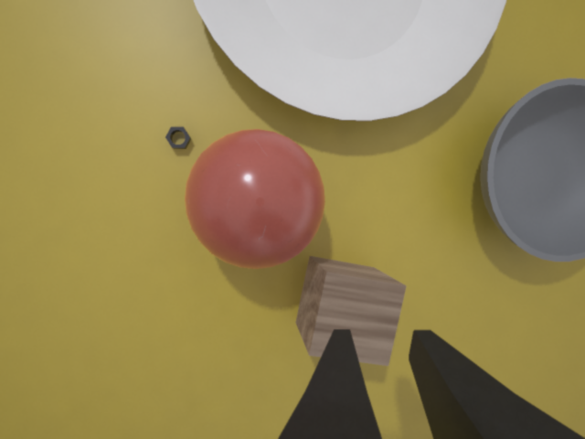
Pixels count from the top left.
Input: I need to know if the cube at pixel (350, 307) is closer than 2.6 inches to the camera.
Output: no
Input: I need to know if the surface at (283, 165) is closer than 3 inches to the camera.
Output: no
Input: I need to know if the bowl at pixel (540, 172) is closer than 12 inches to the camera.
Output: yes
Input: I need to know if the nut at pixel (173, 132) is closer than 10 inches to the camera.
Output: yes
Input: I need to know if the ball at pixel (254, 198) is closer than 2 inches to the camera.
Output: no
